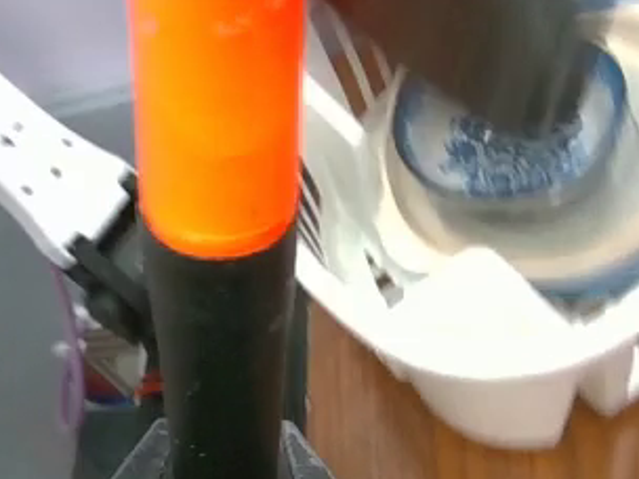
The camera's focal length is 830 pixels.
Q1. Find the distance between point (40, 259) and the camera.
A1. approx. 670 millimetres

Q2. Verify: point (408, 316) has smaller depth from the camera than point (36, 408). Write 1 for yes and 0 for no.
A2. 1

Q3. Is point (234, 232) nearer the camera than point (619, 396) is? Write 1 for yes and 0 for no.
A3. 1

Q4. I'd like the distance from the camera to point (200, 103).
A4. approx. 69 millimetres

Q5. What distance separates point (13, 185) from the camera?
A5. approx. 433 millimetres

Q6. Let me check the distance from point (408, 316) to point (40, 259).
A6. approx. 376 millimetres

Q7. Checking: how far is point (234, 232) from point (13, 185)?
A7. approx. 389 millimetres

